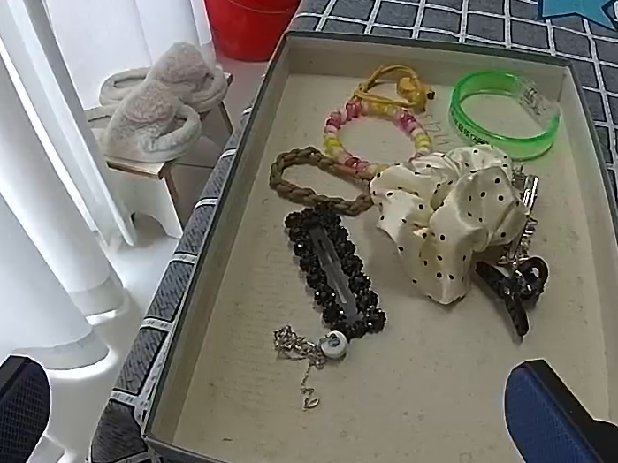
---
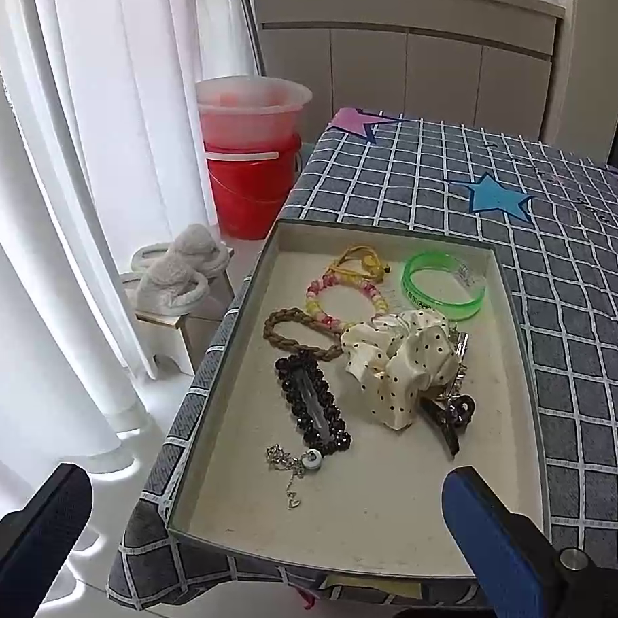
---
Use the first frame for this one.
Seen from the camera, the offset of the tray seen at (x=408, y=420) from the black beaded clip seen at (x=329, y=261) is 3 centimeters right, 7 centimeters down and 5 centimeters back.
